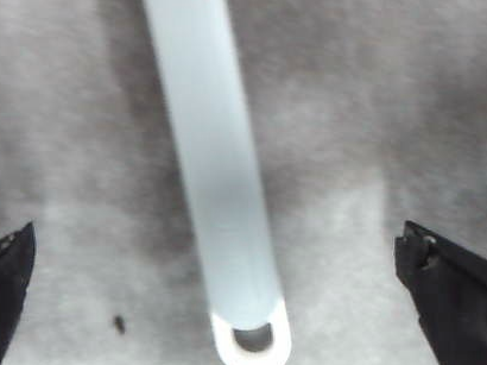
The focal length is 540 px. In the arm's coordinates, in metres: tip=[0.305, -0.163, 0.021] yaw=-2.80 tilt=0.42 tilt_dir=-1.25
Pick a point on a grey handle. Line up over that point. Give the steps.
Grey handle: at (193, 96)
Where the gripper would land: (219, 241)
Error right in the image ≈ -0.007 m
Error up in the image ≈ 0.035 m
Image right, in the arm's axes = (cos(yaw), sin(yaw)) = (cos(-2.80), sin(-2.80)) = (-0.942, -0.335)
Image up, in the arm's axes = (-sin(yaw), cos(yaw)) = (0.335, -0.942)
Move = error right × image right + error up × image up = -0.007 × (-0.942, -0.335) + 0.035 × (0.335, -0.942) = (0.018, -0.031) m
New position = tip + move = (0.305, -0.163) + (0.018, -0.031) = (0.323, -0.194) m
Length of the move = √(0.018² + (-0.031)²) = 0.036 m
Lined up to begin with (within 0.02 m)? 0.036 ≥ 0.02, so no
